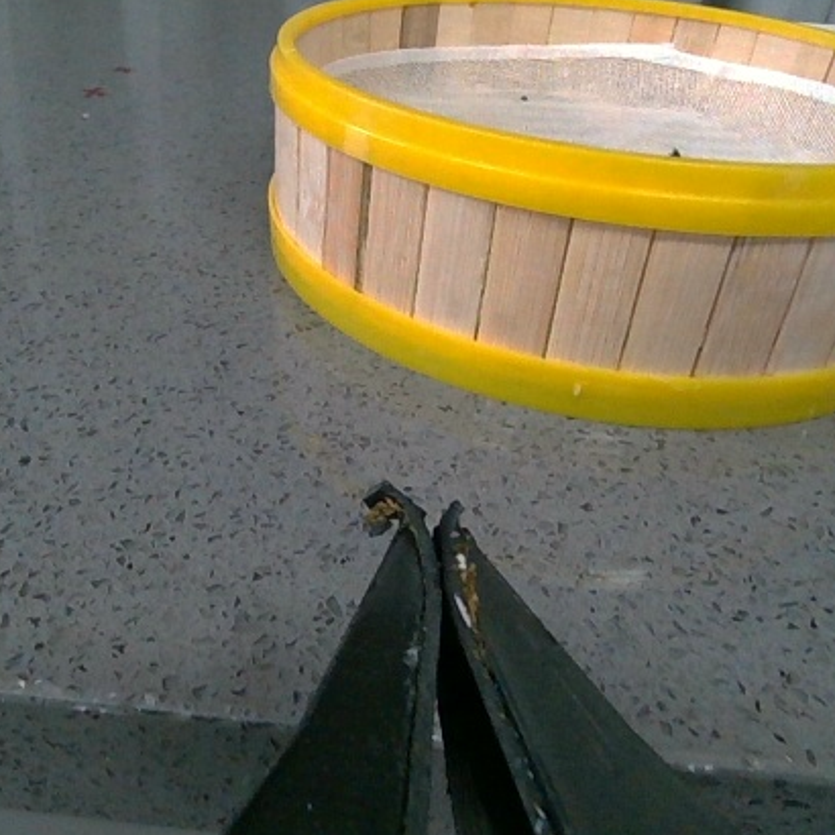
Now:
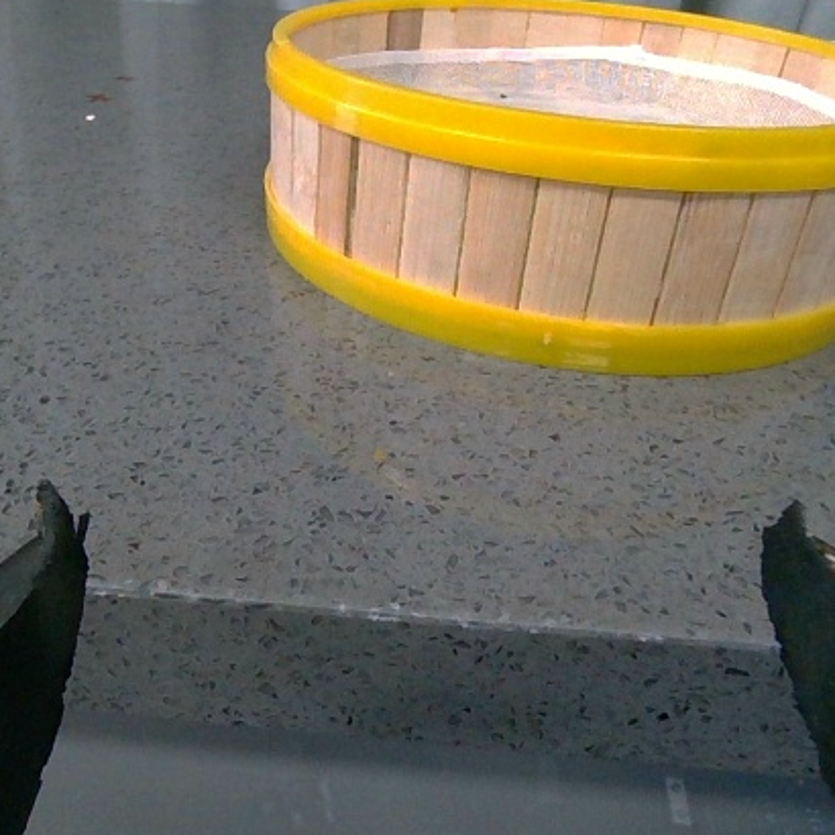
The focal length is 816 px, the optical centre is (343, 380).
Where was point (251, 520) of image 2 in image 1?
[250, 614]
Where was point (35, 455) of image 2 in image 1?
[12, 530]
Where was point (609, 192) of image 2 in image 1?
[651, 235]
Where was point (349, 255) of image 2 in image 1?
[359, 289]
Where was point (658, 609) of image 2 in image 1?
[708, 732]
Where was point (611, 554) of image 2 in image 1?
[653, 659]
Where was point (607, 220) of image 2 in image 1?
[648, 266]
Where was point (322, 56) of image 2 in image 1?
[331, 59]
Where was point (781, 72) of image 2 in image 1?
[826, 76]
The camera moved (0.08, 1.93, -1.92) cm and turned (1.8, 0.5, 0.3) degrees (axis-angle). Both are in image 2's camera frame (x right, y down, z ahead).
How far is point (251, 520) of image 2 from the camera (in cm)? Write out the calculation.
Match in image 1: (250, 614)
Lens distortion: small
With the camera's turn undone = (250, 614) rotated by (-1.8, -0.5, -0.3) degrees = (243, 643)
Shift in y = 643 - 520 = 123 px
Pixels from centre = 643 - 380 = 263 px
Depth = (focal length × move down - pixels from centre × move ahead) / shift = (816 × 1.93 - 263 × (-1.92)) / 123 = (1574.88 - (-504.96)) / 123 = 2079.84 / 123 = 16.9 cm
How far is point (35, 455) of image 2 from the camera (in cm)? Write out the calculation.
Match in image 1: (12, 530)
Lens distortion: small
With the camera's turn undone = (12, 530) rotated by (-1.8, -0.5, -0.3) degrees = (2, 559)
Shift in y = 559 - 455 = 104 px
Pixels from centre = 559 - 380 = 179 px
Depth = (focal length × move down - pixels from centre × move ahead) / shift = (816 × 1.93 - 179 × (-1.92)) / 104 = (1574.88 - (-343.68)) / 104 = 1918.56 / 104 = 18.4 cm
